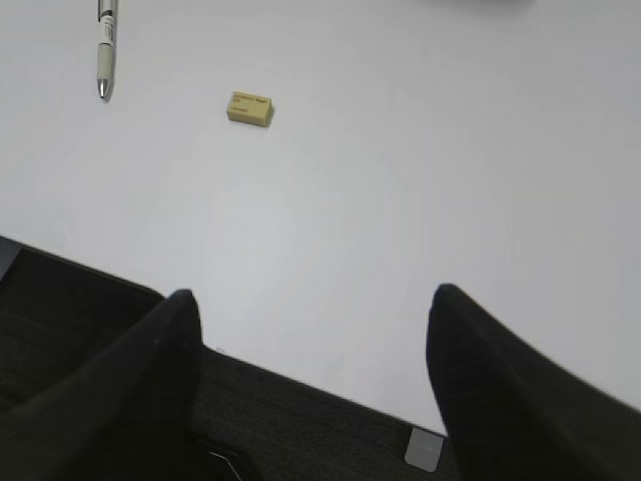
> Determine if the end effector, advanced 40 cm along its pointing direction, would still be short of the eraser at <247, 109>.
nope
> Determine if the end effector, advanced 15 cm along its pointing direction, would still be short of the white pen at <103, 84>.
yep
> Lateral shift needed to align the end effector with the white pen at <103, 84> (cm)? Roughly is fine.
left 17 cm
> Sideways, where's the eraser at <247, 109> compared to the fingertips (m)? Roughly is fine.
left 0.05 m
